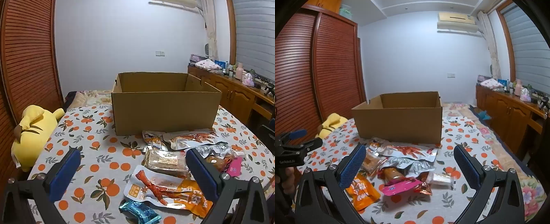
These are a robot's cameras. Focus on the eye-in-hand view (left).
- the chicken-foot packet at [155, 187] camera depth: 18.3 cm
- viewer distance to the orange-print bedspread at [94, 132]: 34.7 cm
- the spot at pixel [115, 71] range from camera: 211.7 cm
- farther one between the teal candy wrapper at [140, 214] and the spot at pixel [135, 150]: The spot at pixel [135, 150]
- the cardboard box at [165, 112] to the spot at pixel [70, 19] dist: 232.7 cm
